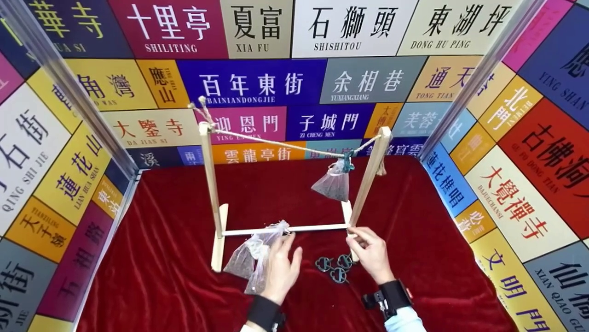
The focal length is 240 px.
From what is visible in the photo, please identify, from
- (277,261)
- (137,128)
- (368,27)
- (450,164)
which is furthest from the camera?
(450,164)

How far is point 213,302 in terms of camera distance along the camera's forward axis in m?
0.661

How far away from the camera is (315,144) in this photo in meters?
0.988

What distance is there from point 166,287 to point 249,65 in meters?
0.669

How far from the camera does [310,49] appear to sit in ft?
2.169

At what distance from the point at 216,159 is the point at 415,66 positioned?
0.778 meters

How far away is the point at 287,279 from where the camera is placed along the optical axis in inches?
20.93

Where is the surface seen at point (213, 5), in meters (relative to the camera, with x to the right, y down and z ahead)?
(-0.172, -0.375, 0.554)

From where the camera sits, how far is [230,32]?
23.81 inches

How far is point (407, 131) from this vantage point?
3.237ft

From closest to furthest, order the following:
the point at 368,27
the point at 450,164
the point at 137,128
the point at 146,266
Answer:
the point at 368,27 → the point at 146,266 → the point at 137,128 → the point at 450,164

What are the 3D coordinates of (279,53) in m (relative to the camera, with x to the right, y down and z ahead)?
(-0.024, -0.316, 0.662)

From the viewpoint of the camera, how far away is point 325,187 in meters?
0.575

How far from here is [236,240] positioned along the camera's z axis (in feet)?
2.550

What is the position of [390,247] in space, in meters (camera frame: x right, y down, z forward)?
(0.329, 0.248, 0.781)

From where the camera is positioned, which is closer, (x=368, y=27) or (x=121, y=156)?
(x=368, y=27)

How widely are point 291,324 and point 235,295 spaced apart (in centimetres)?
17.0

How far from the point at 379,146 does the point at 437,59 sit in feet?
1.631

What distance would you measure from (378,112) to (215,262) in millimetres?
749

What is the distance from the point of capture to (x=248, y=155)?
0.996 m

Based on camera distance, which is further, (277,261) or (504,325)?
(504,325)

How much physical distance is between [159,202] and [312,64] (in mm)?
693
